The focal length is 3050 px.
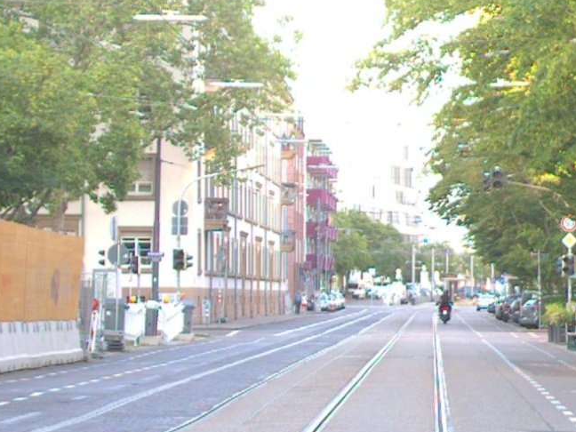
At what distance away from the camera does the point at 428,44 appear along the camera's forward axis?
6409 centimetres

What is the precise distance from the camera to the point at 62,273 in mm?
66172

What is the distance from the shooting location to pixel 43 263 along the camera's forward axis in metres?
62.8

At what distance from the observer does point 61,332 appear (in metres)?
65.9
